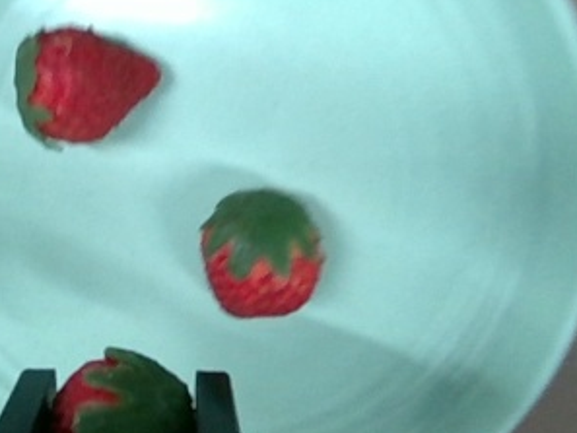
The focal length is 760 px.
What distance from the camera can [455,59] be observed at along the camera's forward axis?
0.193 m

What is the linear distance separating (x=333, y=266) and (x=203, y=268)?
3.8cm

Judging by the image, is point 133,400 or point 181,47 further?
point 181,47

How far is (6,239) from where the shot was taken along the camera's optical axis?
21.0 cm

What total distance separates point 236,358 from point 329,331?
27 millimetres

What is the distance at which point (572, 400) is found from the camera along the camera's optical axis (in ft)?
0.736

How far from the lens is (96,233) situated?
210mm

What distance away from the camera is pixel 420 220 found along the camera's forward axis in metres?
0.206

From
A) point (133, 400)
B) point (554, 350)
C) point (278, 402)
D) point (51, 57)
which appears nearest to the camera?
point (133, 400)

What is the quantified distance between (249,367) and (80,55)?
0.100m

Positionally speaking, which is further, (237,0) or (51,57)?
(237,0)

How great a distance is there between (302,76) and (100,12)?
2.23 inches

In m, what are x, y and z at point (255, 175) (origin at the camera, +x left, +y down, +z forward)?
(0.009, -0.011, 0.205)

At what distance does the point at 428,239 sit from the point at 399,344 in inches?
1.17

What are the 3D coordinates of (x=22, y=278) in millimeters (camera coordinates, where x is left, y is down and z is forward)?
(77, 18, 213)

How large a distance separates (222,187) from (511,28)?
0.270 feet

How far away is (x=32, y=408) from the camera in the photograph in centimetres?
13.9

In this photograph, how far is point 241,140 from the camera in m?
0.203

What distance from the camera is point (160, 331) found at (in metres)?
0.216

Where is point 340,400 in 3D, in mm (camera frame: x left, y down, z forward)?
(-14, 51, 216)

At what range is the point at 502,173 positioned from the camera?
0.646 feet

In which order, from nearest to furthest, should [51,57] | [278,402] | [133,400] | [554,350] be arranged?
[133,400], [51,57], [554,350], [278,402]
